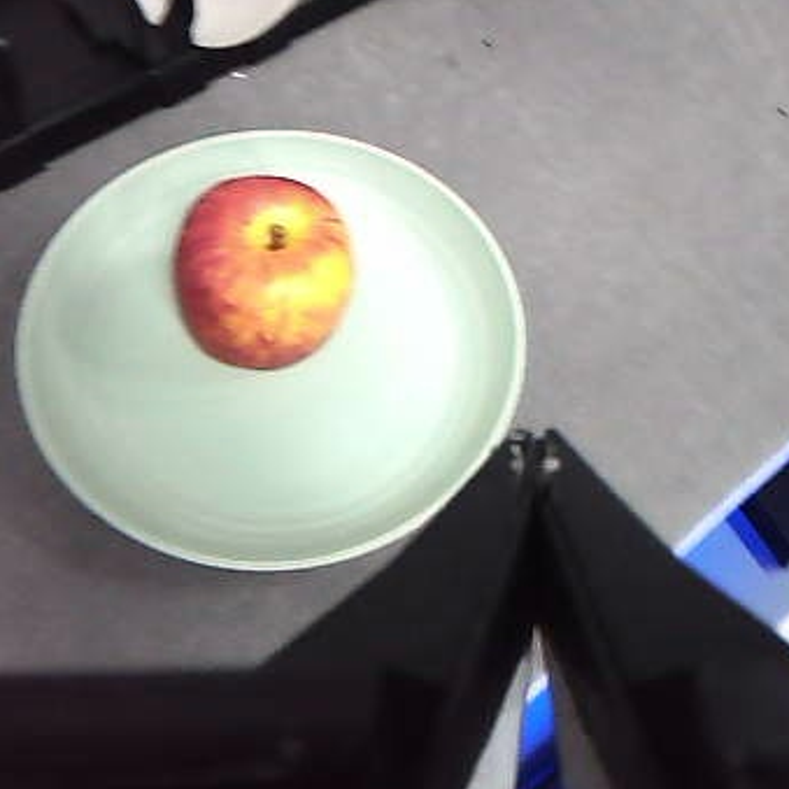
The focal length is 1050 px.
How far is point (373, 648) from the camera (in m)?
0.082
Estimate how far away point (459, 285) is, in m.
0.472
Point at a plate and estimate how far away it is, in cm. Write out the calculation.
Pixel: (313, 461)
Edge pixels: (17, 350), (524, 350)
Size in the image = 524 - 17 = 507 px
Real size ≈ 20.0 cm
Depth = focal length * real size / size in the image = 1050 * 20.0 / 507 = 41.4 cm
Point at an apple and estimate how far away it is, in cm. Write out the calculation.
Pixel: (266, 273)
Edge pixels: (264, 175), (264, 368)
Size in the image = 368 - 175 = 193 px
Real size ≈ 7.9 cm
Depth = focal length * real size / size in the image = 1050 * 7.9 / 193 = 43.0 cm
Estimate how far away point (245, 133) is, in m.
0.478
